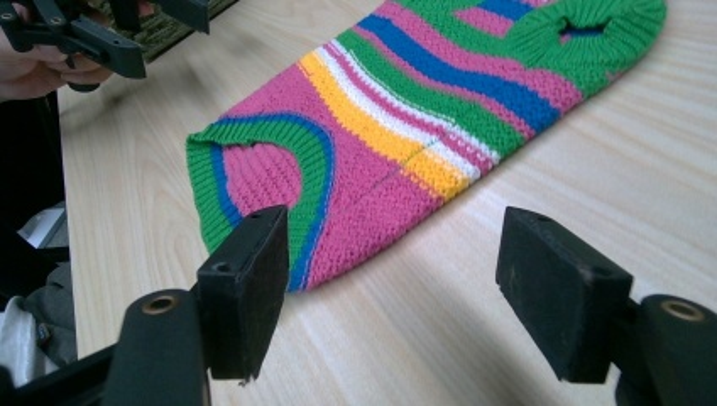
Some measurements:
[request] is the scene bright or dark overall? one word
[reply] Bright
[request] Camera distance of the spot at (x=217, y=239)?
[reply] about 7 in
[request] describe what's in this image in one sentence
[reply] A colorful striped knit garment lies on a light wood-look table between the black jaws of a gripper, with part of a hand and another black device at the upper left.
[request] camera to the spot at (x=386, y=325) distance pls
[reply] about 6 in
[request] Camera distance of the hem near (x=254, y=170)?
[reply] about 8 in
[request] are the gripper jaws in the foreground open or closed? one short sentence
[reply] The jaws are open.
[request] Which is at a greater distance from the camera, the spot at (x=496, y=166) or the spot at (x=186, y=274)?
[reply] the spot at (x=186, y=274)
